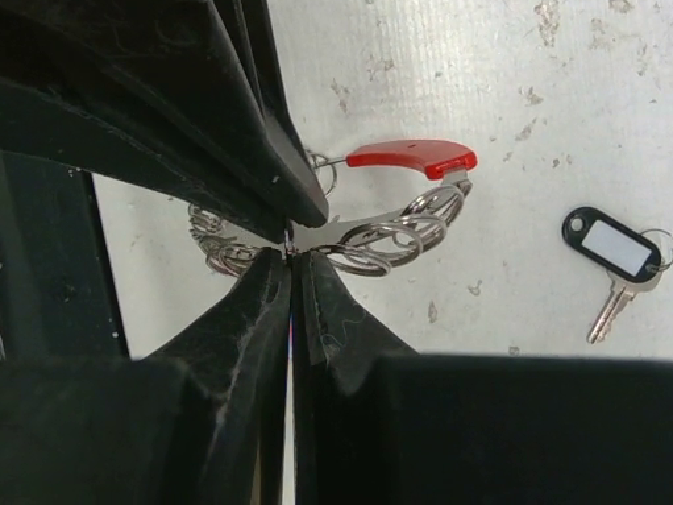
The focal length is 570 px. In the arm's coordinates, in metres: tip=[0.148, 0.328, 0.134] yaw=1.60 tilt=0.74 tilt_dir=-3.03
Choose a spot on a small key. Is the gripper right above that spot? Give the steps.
Small key: pixel (620, 294)
Where the gripper would land: (314, 190)
Gap right in the picture ≈ 0.149 m
Gap up in the picture ≈ -0.049 m
Picture right, in the arm's axes = (cos(yaw), sin(yaw)) = (cos(1.60), sin(1.60)) = (-0.029, 1.000)
Picture up, in the arm's axes = (-sin(yaw), cos(yaw)) = (-1.000, -0.029)
Move = gap right × picture right + gap up × picture up = 0.149 × (-0.029, 1.000) + (-0.049) × (-1.000, -0.029) = (0.045, 0.150) m
Target = tip + move = (0.148, 0.328) + (0.045, 0.150) = (0.193, 0.478) m
Length of the move = √(0.045² + 0.150²) = 0.157 m
Lined up (within 0.02 m)? 0.157 ≥ 0.02, so no
